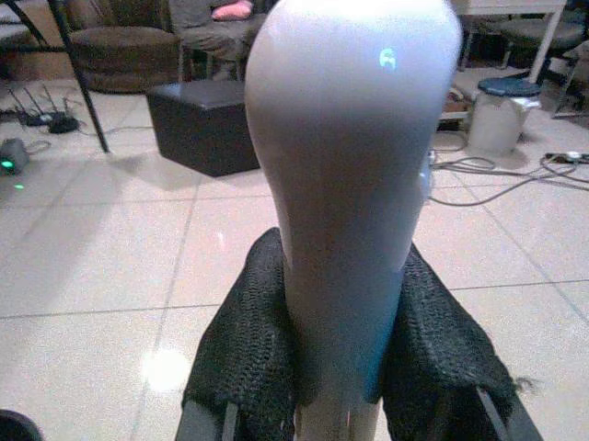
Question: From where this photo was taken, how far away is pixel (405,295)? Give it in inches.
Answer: About 2.5 in.

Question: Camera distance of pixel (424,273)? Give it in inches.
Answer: About 2.7 in.

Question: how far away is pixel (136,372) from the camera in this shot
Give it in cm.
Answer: About 79.1 cm.

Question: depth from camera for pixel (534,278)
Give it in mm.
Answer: About 995 mm.

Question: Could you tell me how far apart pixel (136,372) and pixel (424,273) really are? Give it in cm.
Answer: About 86.4 cm.

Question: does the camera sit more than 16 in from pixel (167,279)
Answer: Yes.

